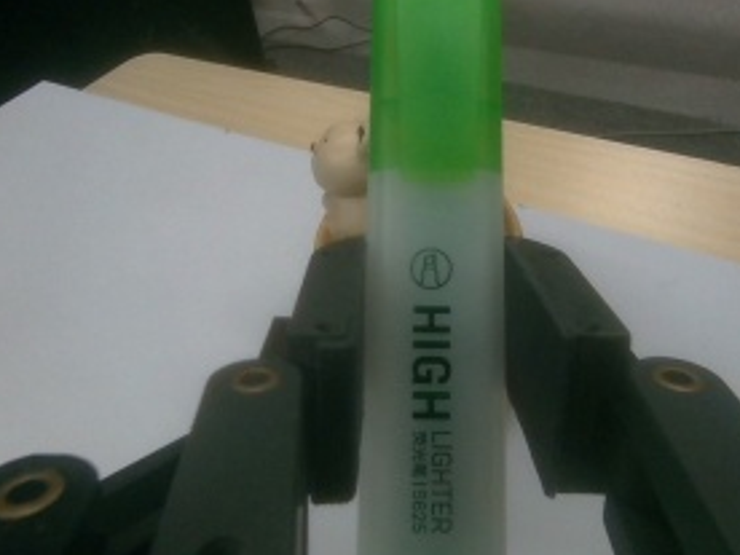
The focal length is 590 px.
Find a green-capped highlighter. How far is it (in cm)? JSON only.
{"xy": [433, 449], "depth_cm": 8.6}
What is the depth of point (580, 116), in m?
1.484
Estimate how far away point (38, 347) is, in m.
0.272
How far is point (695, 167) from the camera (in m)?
0.340
